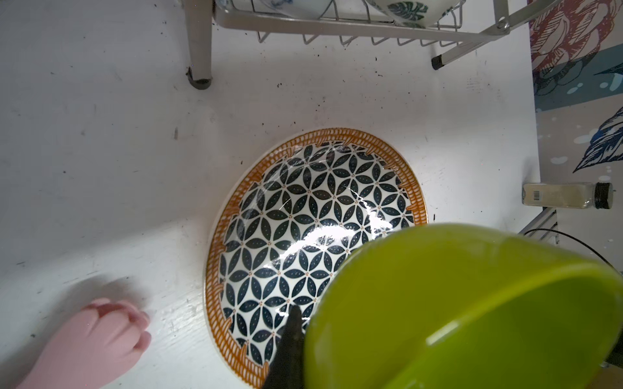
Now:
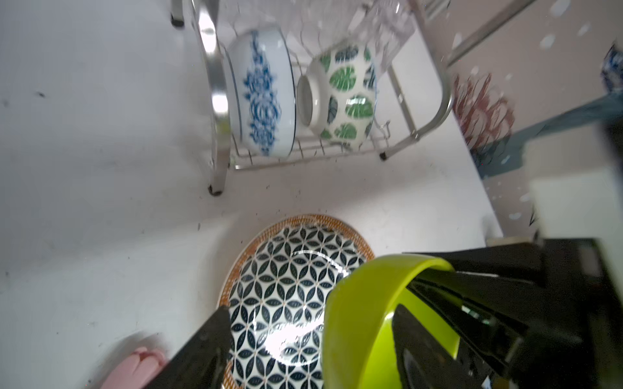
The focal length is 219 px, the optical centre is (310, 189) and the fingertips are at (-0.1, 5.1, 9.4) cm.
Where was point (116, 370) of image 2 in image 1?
[65, 328]
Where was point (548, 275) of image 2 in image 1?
out of view
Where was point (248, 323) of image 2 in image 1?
[252, 269]
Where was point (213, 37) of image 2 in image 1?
out of view
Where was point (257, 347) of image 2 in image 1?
[264, 296]
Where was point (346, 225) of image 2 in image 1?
[392, 151]
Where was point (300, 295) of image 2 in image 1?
[319, 237]
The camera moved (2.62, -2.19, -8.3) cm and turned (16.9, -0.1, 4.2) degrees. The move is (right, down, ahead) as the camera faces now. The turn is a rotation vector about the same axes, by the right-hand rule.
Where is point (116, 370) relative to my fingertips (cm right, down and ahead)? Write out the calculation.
In image 1: (65, 328)
Lens distortion: small
With the camera's turn undone = (65, 328) rotated by (-16.9, 0.1, -4.2) degrees = (6, 470)
Shift in x = 6 - 116 = -110 px
Pixels from centre = 6 - 310 = -304 px
Depth = (focal length × move right - pixels from centre × move ahead) / shift = (219 × 2.62 - (-304) × (-8.3)) / (-110) = (573.78 - 2523.2) / (-110) = -1949.42 / (-110) = 17.7 cm
Right of the camera ≈ -15.7 cm
Down from the camera ≈ 13.7 cm
Offset = (right, down, depth) - fingertips = (-15.7, 13.7, 17.7) - (-0.1, 5.1, 9.4) = (-15.6, 8.6, 8.3) cm
Between the fingers? no
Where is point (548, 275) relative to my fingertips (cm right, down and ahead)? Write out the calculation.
In image 1: out of view, so can't triangulate
Depth by eye ≈ 11.2 cm
Right of the camera ≈ 12.2 cm
Down from the camera ≈ 4.1 cm
Offset = (right, down, depth) - fingertips = (12.2, 4.1, 11.2) - (-0.1, 5.1, 9.4) = (12.3, -1.0, 1.8) cm
Between the fingers? no
